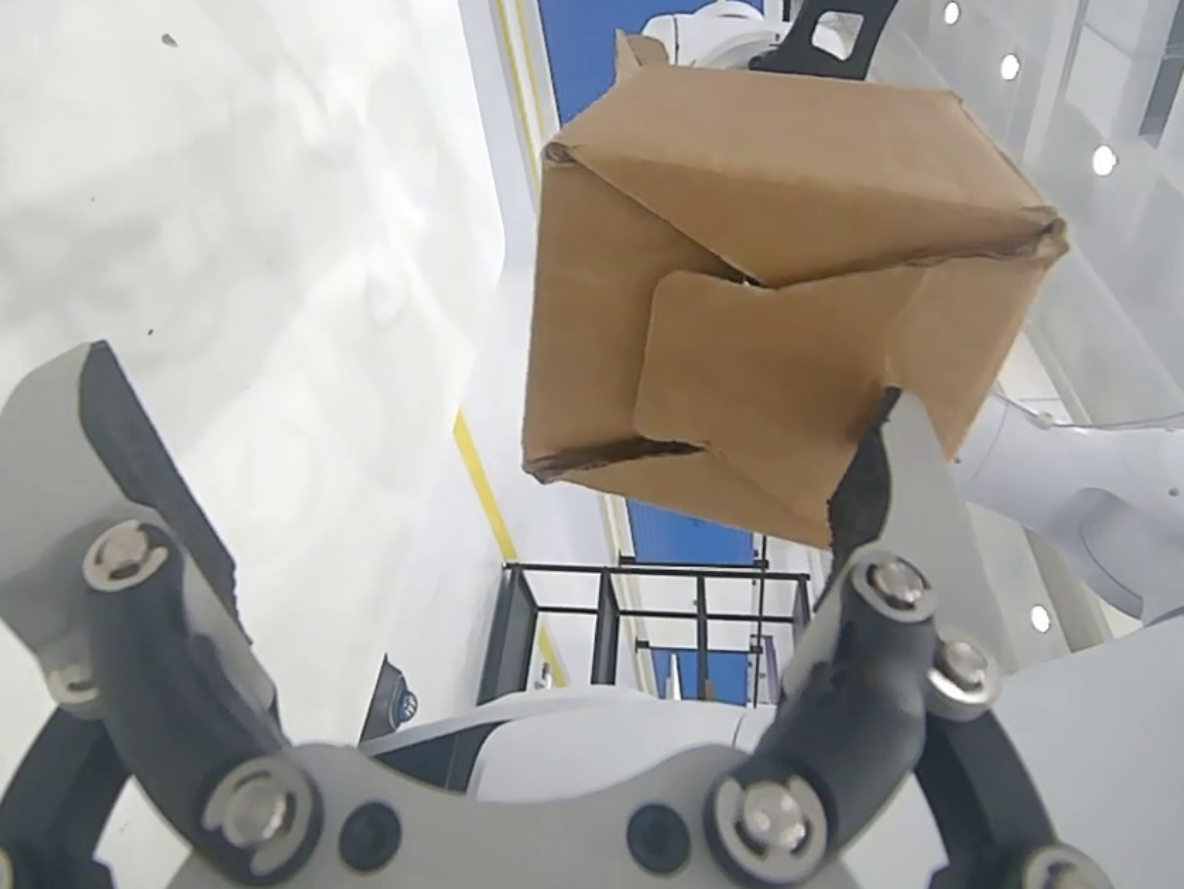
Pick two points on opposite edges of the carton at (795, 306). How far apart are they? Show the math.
Physical span ≈ 8.1 cm
Opposite edges: (537, 267), (1016, 340)
Span in the image = √((1016 − 537)² + (340 − 267)²) = 485 px
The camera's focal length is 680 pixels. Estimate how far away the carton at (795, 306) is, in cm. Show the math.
Depth = focal length × physical span ÷ span in the image = 680 × 8.1 ÷ 485 = 11.4 cm
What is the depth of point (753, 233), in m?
0.11
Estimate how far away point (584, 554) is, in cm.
385.5
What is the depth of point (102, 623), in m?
0.07
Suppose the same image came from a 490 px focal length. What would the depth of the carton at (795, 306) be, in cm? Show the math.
Depth = focal length × physical span ÷ span in the image = 490 × 8.1 ÷ 485 = 8.2 cm
